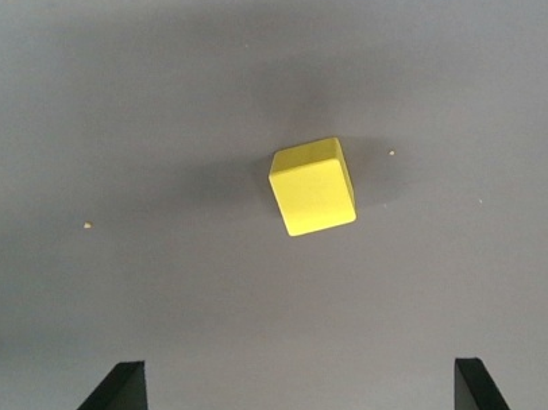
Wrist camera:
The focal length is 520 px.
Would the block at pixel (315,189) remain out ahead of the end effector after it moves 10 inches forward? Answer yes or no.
no
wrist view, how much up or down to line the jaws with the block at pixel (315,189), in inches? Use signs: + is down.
-1.2
